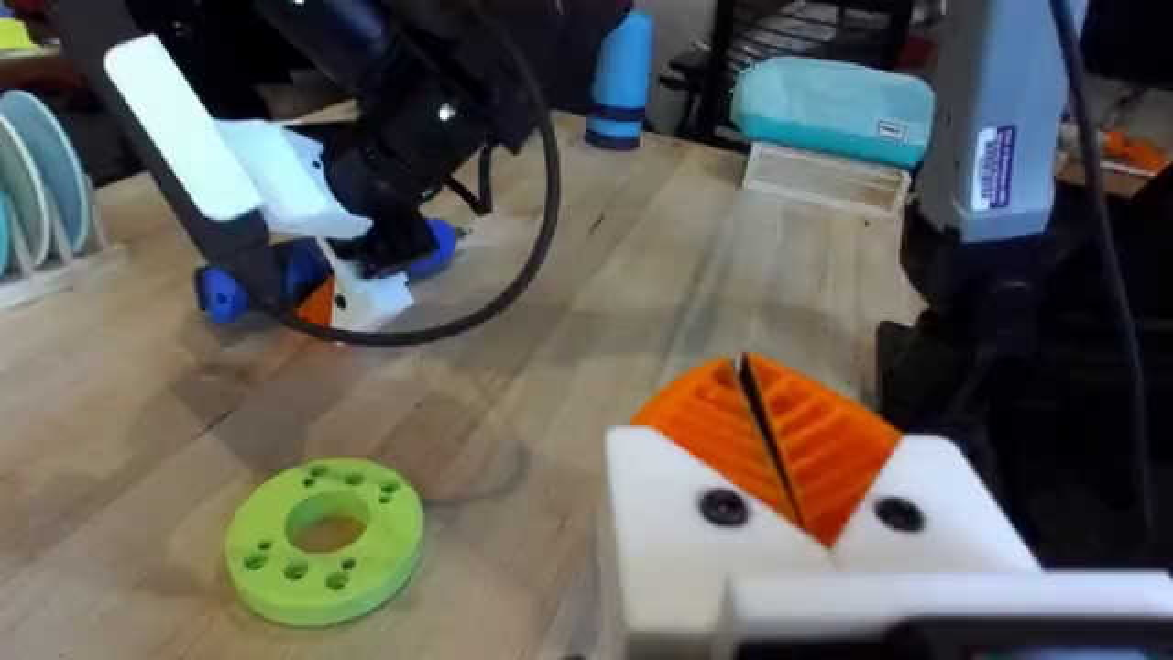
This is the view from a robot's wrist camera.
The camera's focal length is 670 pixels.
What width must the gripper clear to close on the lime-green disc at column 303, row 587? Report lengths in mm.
87 mm

